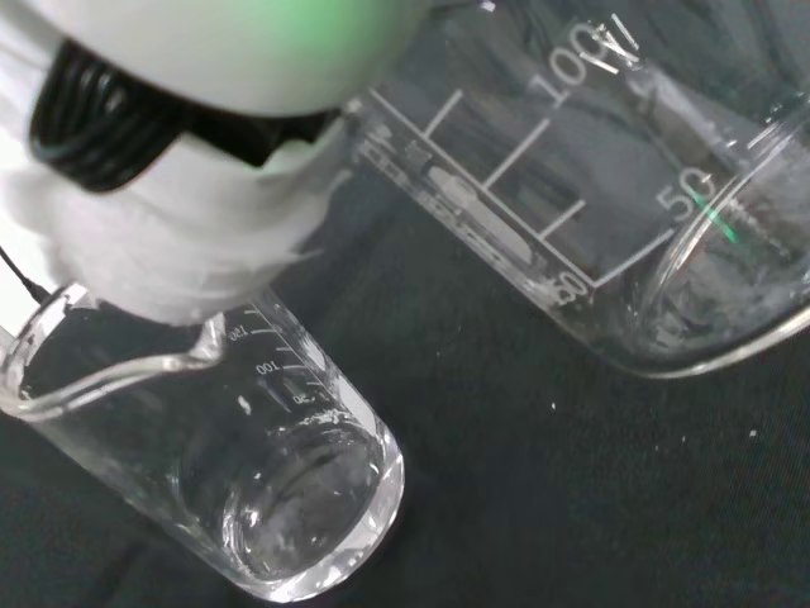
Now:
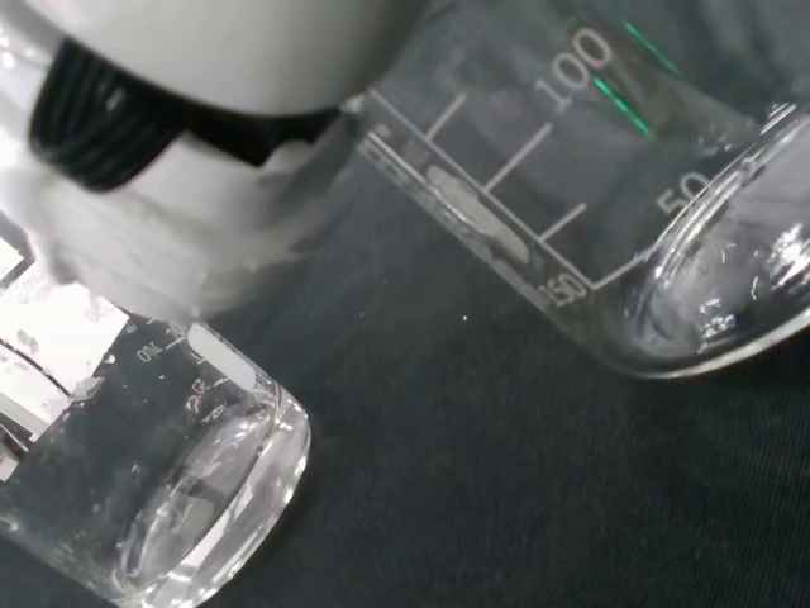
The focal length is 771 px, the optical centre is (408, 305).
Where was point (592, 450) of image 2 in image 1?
[684, 571]
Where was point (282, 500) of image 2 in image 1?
[388, 520]
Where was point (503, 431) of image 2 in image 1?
[601, 526]
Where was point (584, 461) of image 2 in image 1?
[676, 579]
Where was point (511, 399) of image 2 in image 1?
[606, 498]
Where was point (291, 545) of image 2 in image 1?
[400, 564]
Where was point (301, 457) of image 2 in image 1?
[400, 486]
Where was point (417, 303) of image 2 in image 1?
[497, 358]
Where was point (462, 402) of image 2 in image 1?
[558, 483]
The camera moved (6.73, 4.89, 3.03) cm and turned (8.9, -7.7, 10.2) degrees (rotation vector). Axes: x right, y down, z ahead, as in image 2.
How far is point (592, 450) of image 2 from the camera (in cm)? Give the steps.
Same point in image 1: (684, 571)
Lens distortion: small
Without the rotation = (684, 571) rotated by (-8.9, 7.7, -10.2) degrees = (893, 665)
Shift in x = 893 - 592 = 301 px
Pixels from centre = 893 - 408 = 485 px
Depth = (focal length * move right - pixels from centre * move ahead) / shift = (771 * 6.73 - 485 * 3.03) / 301 = (5188.83 - 1469.55) / 301 = 3719.28 / 301 = 12.4 cm
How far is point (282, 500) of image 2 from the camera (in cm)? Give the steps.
Same point in image 1: (388, 520)
Lens distortion: small
Without the rotation = (388, 520) rotated by (-8.9, 7.7, -10.2) degrees = (546, 649)
Shift in x = 546 - 282 = 264 px
Pixels from centre = 546 - 408 = 138 px
Depth = (focal length * move right - pixels from centre * move ahead) / shift = (771 * 6.73 - 138 * 3.03) / 264 = (5188.83 - 418.14) / 264 = 4770.69 / 264 = 18.1 cm
